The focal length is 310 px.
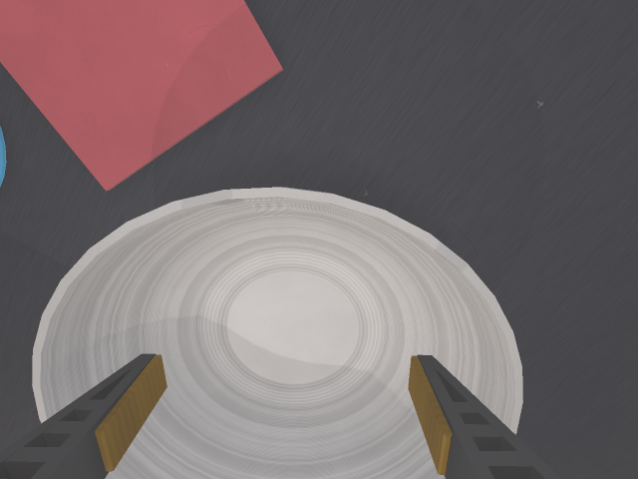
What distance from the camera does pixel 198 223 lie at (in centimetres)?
12.9

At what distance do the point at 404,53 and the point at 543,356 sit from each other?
19.8 centimetres

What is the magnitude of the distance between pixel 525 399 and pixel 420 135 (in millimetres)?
190

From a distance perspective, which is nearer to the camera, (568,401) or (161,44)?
(161,44)

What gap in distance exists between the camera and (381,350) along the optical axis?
0.607 ft

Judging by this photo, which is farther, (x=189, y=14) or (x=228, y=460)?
(x=228, y=460)

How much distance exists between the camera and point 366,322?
0.596ft

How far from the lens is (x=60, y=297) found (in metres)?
0.106

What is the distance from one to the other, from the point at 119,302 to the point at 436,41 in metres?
0.188

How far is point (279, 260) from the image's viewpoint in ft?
0.554

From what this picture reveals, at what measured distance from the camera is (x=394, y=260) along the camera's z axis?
0.148 metres

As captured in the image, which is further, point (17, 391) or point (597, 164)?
point (17, 391)

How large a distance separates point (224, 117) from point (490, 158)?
0.445 ft

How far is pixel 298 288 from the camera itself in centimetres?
17.6

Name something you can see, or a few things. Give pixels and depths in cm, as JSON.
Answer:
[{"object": "bowl", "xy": [275, 336], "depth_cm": 18.6}, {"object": "tile", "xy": [132, 71], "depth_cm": 14.2}]

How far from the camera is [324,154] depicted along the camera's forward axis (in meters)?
0.156

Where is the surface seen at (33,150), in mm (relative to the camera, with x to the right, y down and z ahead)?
(-145, -45, 156)

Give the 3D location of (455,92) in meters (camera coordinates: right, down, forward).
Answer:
(0.065, -0.071, 0.147)
